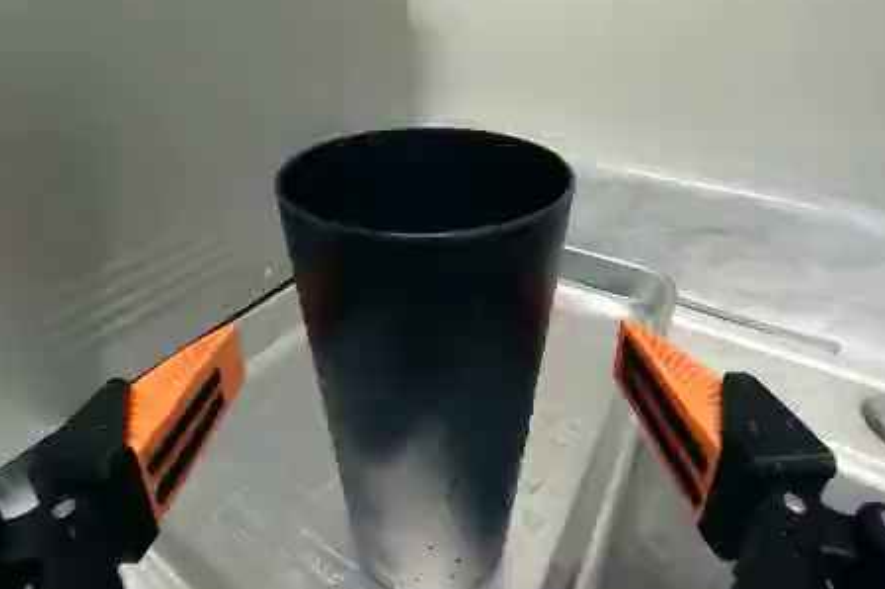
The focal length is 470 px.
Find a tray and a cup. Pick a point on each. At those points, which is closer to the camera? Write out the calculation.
Tray: at (641, 299), depth: about 35.5 cm
Cup: at (435, 427), depth: about 13.5 cm
Compare the depths: 13.5 < 35.5
Answer: cup
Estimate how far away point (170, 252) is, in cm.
25.2
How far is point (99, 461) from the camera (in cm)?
10.1
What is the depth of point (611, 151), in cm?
39.5
